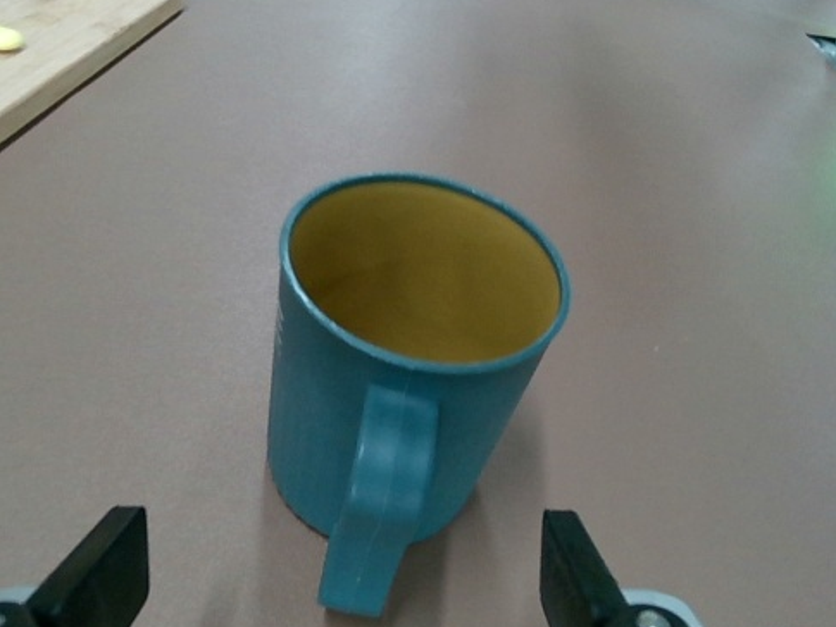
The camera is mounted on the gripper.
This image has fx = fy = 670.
Input: what is distance of the cup to the camera
Answer in mm. Format: JSON
Output: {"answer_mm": 232}
Input: what is distance of the handle seen at 393,460 to the camera
Answer in mm. Format: JSON
Output: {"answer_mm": 152}
Input: Width of the handle seen at 393,460 please. Answer in mm. Format: JSON
Output: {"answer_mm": 17}
Input: Straight-line distance, the handle seen at 393,460 to the cup seen at 424,293? Answer in mm. Format: JSON
Output: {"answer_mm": 88}
